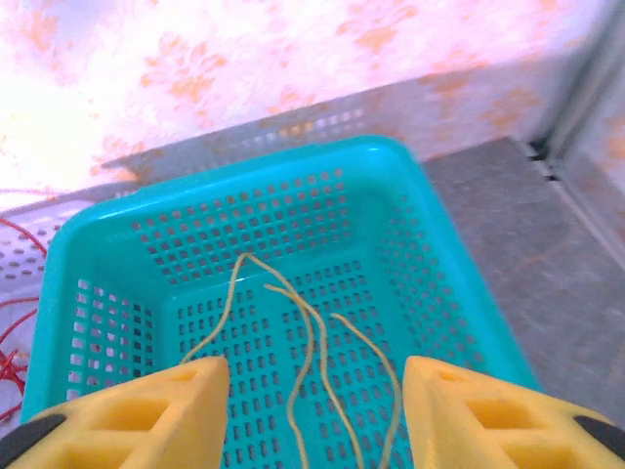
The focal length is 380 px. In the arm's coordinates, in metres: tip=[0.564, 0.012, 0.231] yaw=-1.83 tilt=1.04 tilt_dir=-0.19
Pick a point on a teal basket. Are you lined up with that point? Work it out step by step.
Teal basket: at (346, 215)
Spot straight below the gripper: (353, 442)
Offset right in the picture: about 0.004 m
Offset up in the picture: about 0.167 m
Picture right, in the arm's axes = (cos(yaw), sin(yaw)) = (cos(-1.83), sin(-1.83)) = (-0.256, -0.967)
Picture up, in the arm's axes = (-sin(yaw), cos(yaw)) = (0.967, -0.256)
Move = offset right * picture right + offset up * picture up = 0.004 * (-0.256, -0.967) + 0.167 * (0.967, -0.256) = (0.160, -0.047) m
Target = tip + move = (0.564, 0.012) + (0.160, -0.047) = (0.724, -0.035) m
Distance to move = sqrt(0.160^2 + (-0.047)^2) = 0.167 m
Lined up (within 0.02 m)? 0.167 >= 0.02, so no
